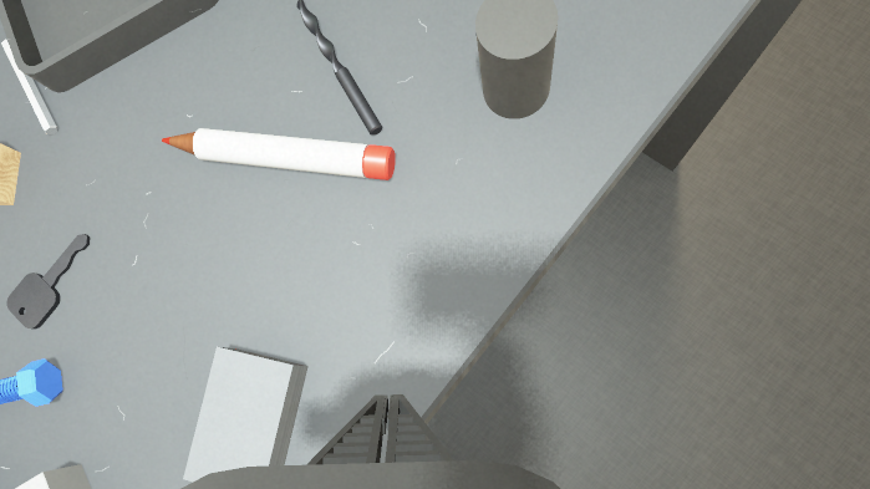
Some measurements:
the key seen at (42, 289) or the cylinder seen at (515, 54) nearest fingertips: The cylinder.
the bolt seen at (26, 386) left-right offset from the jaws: 17.2 centimeters left.
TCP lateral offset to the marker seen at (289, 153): 5.0 centimeters left.
